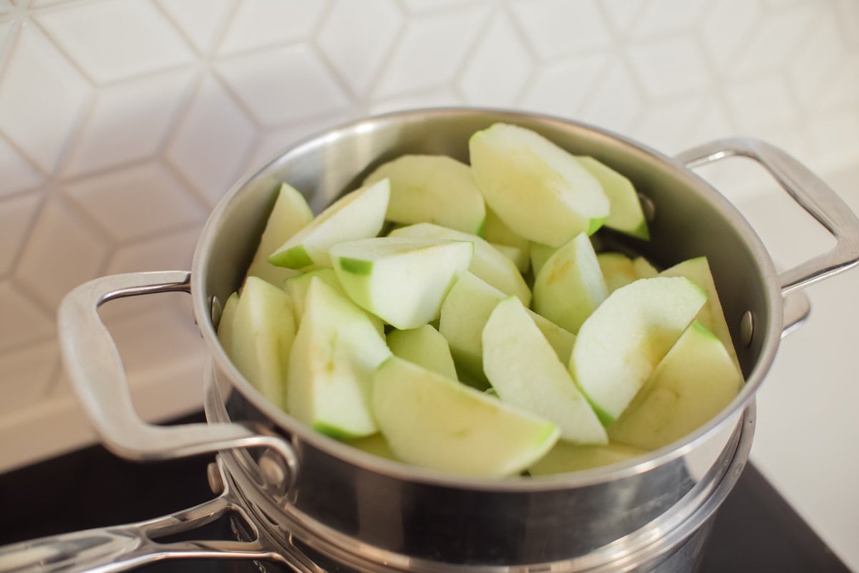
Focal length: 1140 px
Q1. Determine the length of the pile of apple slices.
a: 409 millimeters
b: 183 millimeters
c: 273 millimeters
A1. b

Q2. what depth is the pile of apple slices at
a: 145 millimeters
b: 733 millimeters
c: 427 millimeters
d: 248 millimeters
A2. c

